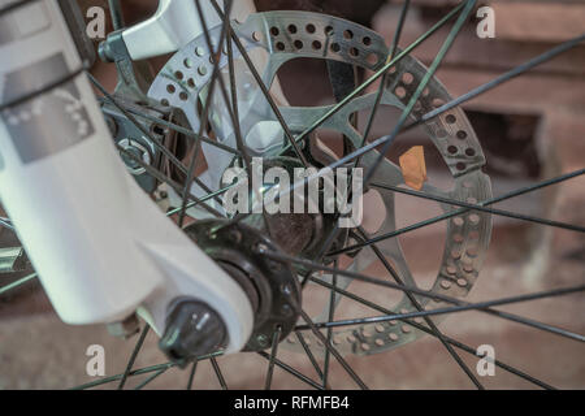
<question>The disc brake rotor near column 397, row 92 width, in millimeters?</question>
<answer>Around 159 mm, I'd say.</answer>
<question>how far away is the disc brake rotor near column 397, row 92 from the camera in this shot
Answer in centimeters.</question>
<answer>46 cm, roughly.</answer>
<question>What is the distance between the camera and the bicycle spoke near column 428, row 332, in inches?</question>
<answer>The camera is 19 in from the bicycle spoke near column 428, row 332.</answer>
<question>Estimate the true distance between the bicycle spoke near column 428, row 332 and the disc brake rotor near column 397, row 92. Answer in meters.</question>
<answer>That's roughly 0.11 m.</answer>
